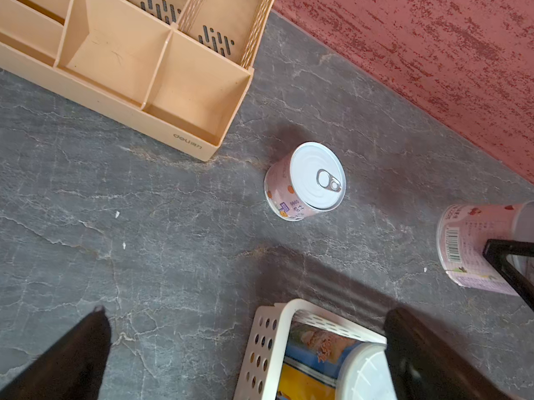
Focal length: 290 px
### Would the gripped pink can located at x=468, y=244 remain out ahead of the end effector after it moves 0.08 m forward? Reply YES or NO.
YES

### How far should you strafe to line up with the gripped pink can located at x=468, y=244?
right 19.2 cm

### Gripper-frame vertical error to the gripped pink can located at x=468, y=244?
down 8.4 cm

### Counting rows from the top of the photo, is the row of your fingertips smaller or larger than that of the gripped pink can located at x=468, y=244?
larger

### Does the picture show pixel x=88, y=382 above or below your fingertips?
below

